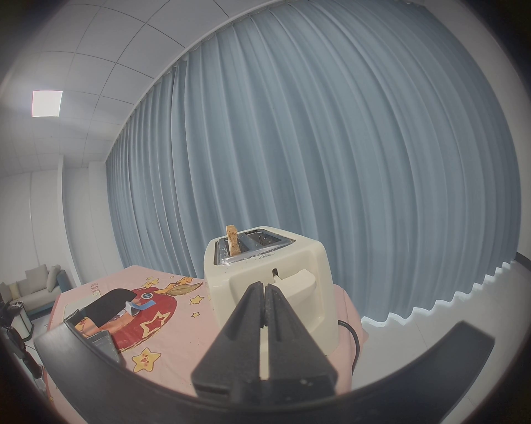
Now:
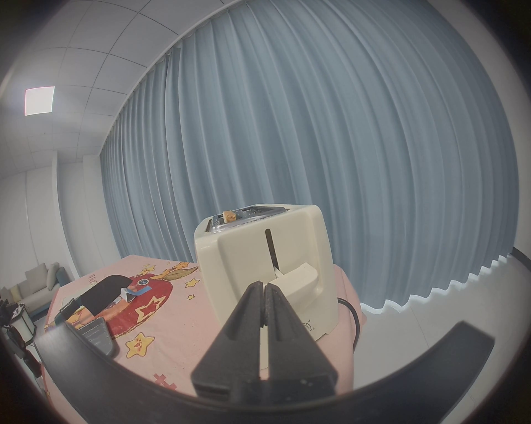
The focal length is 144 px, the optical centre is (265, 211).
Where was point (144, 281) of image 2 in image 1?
[148, 295]
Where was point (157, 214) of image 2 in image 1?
[161, 225]
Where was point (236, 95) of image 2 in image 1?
[241, 110]
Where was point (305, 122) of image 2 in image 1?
[309, 139]
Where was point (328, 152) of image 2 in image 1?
[331, 168]
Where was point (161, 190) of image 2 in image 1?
[166, 201]
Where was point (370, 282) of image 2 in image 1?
[373, 296]
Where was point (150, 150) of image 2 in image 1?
[155, 160]
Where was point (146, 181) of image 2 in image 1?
[150, 191]
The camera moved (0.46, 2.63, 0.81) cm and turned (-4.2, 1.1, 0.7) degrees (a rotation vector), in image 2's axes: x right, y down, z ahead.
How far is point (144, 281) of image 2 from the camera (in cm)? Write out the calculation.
In image 1: (148, 295)
Lens distortion: too large to triangulate
Estimated depth ≈ 35.6 cm
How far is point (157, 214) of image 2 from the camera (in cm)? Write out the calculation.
In image 1: (161, 225)
Lens distortion: too large to triangulate
Estimated depth ≈ 124.7 cm
